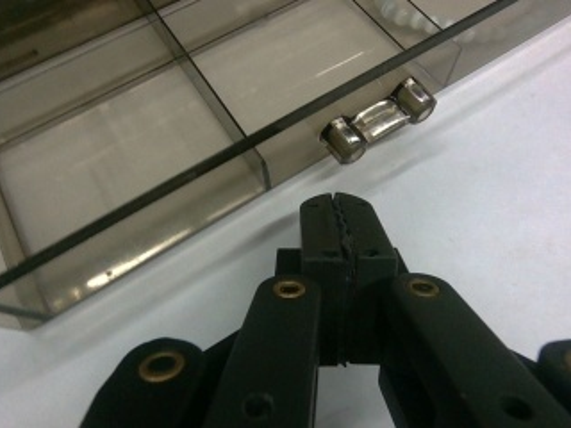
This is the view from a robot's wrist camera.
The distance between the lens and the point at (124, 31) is 15.3 cm.
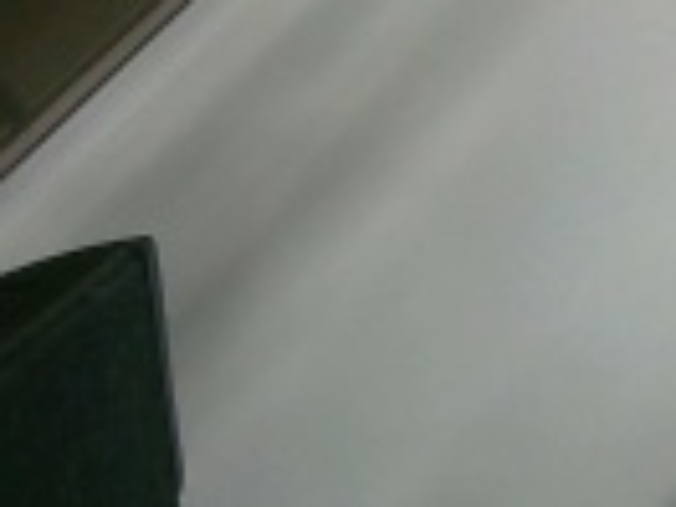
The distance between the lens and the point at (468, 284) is 14.5 cm.
